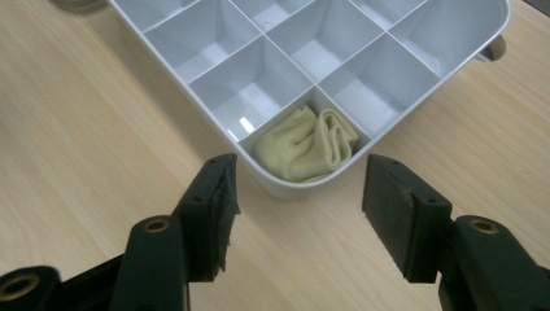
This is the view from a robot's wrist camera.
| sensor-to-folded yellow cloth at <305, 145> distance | 22 cm |
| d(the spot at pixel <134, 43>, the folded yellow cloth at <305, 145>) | 22 cm |
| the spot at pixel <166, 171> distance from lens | 25 cm |
